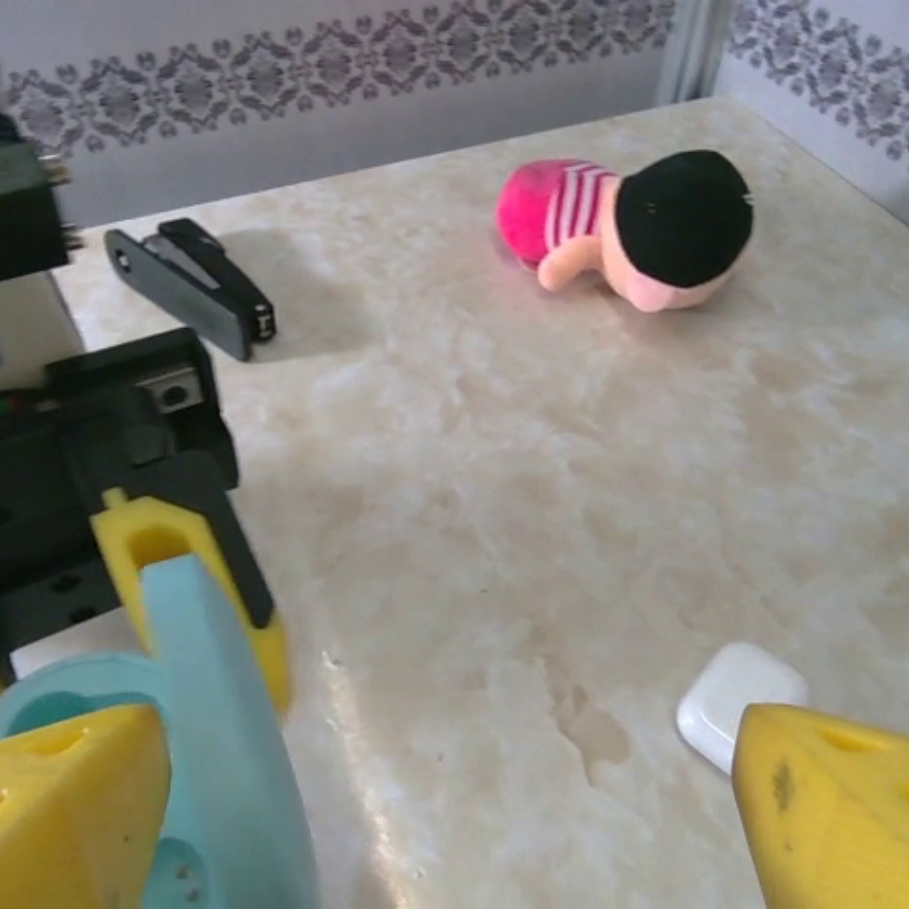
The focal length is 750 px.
(1) gripper to the teal lid at pixel <220, 758>: go left or go right?
Solution: left
(2) What distance separates the teal lid at pixel <220, 758> from the camera? In m, please.
Solution: 0.097 m
(3) by how far is the teal lid at pixel <220, 758> above or below the gripper axis in the wrist cam image
In m, please.
Solution: down 0.004 m
